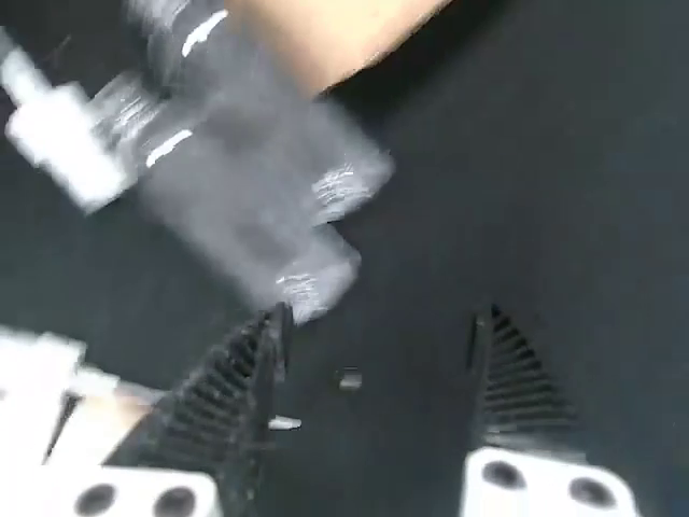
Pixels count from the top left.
From where this photo was taken, how far away is the point at 652,421?
(1) 17.5 cm
(2) 30.2 cm
(3) 10.1 cm
2
From where this photo was taken, how far away is the point at 648,135?
(1) 53.6 cm
(2) 26.7 cm
(3) 13.3 cm
(4) 107.6 cm
2
From where this photo was taken, how far away is the point at 528,315?
(1) 16.1 cm
(2) 71.1 cm
(3) 43.3 cm
(4) 26.4 cm
4
From where this photo was taken, how far away is the point at 502,139?
(1) 47.5 cm
(2) 24.3 cm
(3) 12.4 cm
(4) 93.0 cm
2
From where this photo was taken, how far away is the point at 196,288?
(1) 21.6 cm
(2) 40.4 cm
(3) 11.5 cm
1
